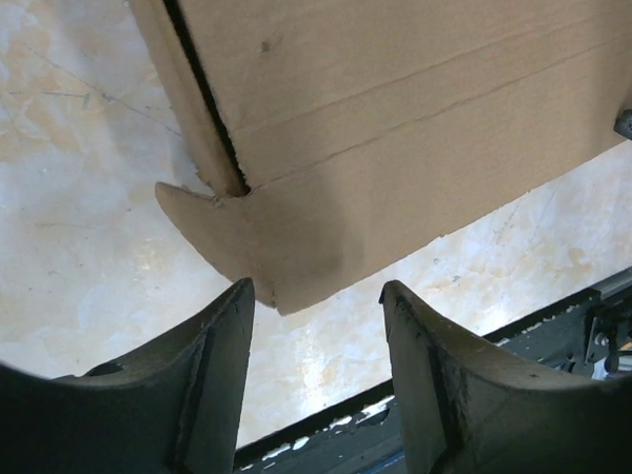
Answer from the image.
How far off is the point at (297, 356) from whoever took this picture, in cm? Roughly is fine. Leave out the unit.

25

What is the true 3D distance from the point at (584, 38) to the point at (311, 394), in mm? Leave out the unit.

244

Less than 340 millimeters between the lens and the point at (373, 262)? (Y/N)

Y

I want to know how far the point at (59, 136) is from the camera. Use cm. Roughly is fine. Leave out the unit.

16

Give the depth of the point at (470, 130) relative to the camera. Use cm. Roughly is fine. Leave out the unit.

16

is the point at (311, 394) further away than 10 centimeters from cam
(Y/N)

Y

